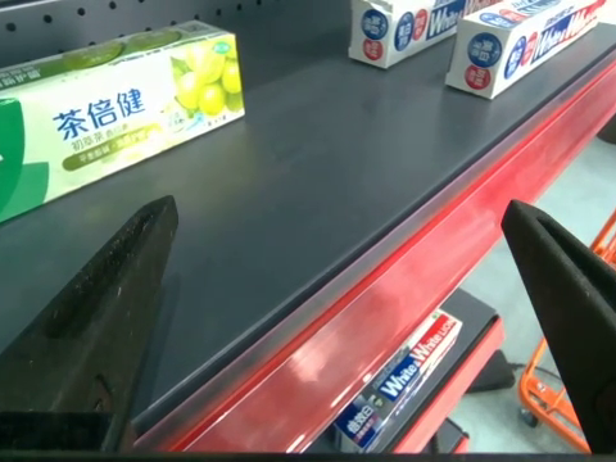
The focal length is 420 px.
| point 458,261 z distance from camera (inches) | 9 |
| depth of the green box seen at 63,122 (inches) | 8 |
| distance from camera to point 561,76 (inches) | 12 |
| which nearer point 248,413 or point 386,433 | point 248,413 |
